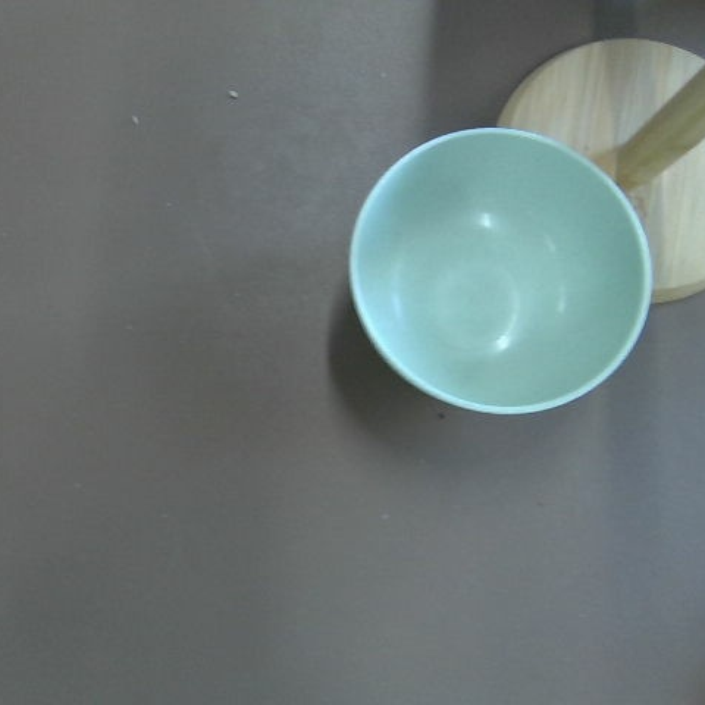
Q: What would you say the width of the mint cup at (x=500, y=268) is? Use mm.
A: about 133 millimetres
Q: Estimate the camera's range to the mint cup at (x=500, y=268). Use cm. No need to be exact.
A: about 35 centimetres
